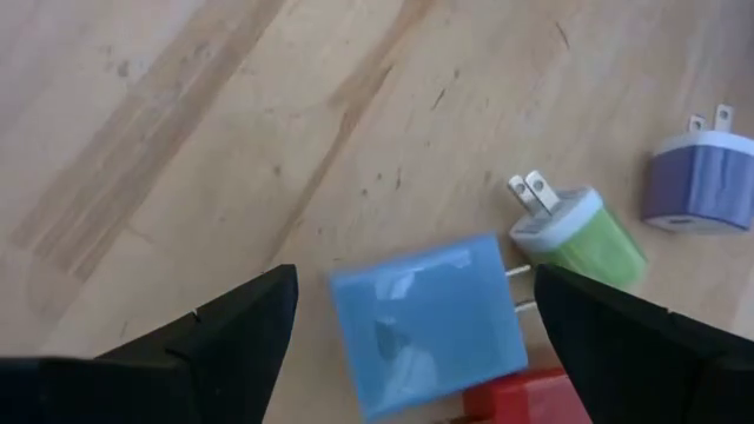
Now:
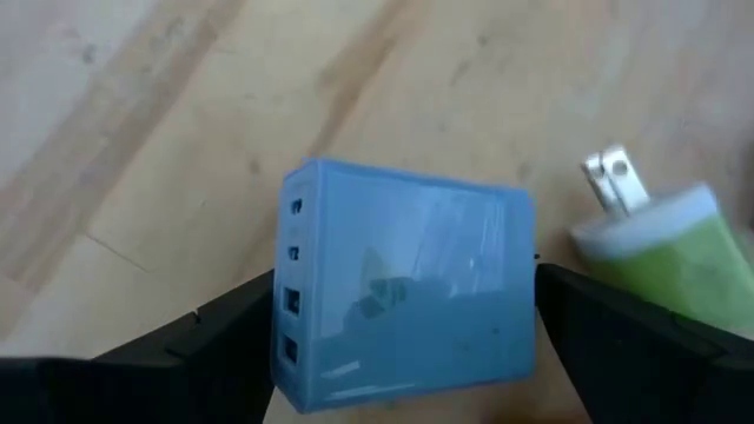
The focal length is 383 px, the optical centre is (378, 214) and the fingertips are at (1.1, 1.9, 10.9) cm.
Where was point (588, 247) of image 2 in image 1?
[523, 243]
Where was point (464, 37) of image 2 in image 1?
[443, 69]
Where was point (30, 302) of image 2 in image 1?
[80, 288]
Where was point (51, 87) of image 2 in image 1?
[89, 98]
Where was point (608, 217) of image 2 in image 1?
[534, 219]
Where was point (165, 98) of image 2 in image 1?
[196, 109]
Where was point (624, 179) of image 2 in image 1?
[542, 192]
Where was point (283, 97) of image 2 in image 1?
[299, 112]
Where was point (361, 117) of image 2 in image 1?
[364, 131]
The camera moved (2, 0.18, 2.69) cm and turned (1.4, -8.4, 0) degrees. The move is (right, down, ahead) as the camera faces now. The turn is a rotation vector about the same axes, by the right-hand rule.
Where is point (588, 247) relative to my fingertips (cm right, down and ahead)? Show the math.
Same point in image 1: (523, 243)
Lens distortion: small
Without the rotation = (523, 243) rotated by (-1.4, 8.4, 0) degrees = (592, 255)
Shift in y = 255 - 247 = 8 px, too small to triangulate
Estimated depth: about 9.6 cm
Right of the camera = (x - centre x) * depth / focal length = (588 - 378) * 9.6 / 383 = 5.3 cm
Down from the camera = (y - centre y) * depth / focal length = (247 - 214) * 9.6 / 383 = 0.8 cm
Offset = (right, down, depth) - fingertips = (5.3, 0.8, 9.6) - (1.1, 1.9, 10.9) = (4.2, -1.1, -1.3) cm
Between the fingers? maybe
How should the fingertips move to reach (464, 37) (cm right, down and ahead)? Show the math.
Same point in image 1: (443, 69)
Lens distortion: small
Without the rotation = (443, 69) rotated by (-1.4, 8.4, 0) degrees = (502, 75)
Shift in x = 502 - 464 = 38 px
Pixels from centre = 502 - 378 = 124 px
Depth = (focal length * move right - pixels from centre * move ahead) / shift = (383 * 2 - 124 * 2.69) / 38 = (766 - 333.56) / 38 = 432.44 / 38 = 11.4 cm
Right of the camera = (x - centre x) * depth / focal length = (464 - 378) * 11.4 / 383 = 2.6 cm
Down from the camera = (y - centre y) * depth / focal length = (37 - 214) * 11.4 / 383 = -5.3 cm
Offset = (right, down, depth) - fingertips = (2.6, -5.3, 11.4) - (1.1, 1.9, 10.9) = (1.5, -7.2, 0.5) cm
Between the fingers? no
